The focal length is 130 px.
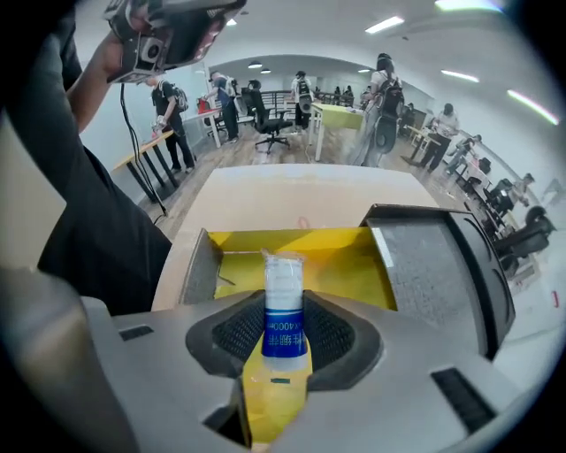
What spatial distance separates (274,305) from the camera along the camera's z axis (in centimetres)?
9.3

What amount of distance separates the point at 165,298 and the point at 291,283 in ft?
0.585

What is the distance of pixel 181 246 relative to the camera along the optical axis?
186mm

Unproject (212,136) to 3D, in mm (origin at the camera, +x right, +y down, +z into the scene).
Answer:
(-1878, -2377, 2962)

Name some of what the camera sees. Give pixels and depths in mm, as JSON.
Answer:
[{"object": "bottle", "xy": [283, 288], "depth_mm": 98}]

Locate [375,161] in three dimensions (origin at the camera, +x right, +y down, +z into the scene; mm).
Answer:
(1291, -894, 1549)

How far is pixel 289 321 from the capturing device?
0.283ft

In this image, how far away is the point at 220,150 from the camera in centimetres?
228.8

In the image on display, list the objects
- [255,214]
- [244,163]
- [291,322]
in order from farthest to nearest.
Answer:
1. [244,163]
2. [255,214]
3. [291,322]

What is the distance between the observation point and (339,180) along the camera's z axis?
28.0 cm

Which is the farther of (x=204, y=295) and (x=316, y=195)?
(x=316, y=195)

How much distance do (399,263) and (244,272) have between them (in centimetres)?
17.2

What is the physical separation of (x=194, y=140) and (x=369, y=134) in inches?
137.86

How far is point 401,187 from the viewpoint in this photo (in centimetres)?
27.6

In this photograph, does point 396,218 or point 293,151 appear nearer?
point 396,218

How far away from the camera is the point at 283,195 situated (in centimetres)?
25.3

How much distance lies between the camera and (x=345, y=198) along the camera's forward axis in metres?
0.246

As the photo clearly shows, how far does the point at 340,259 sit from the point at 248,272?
12.1 centimetres
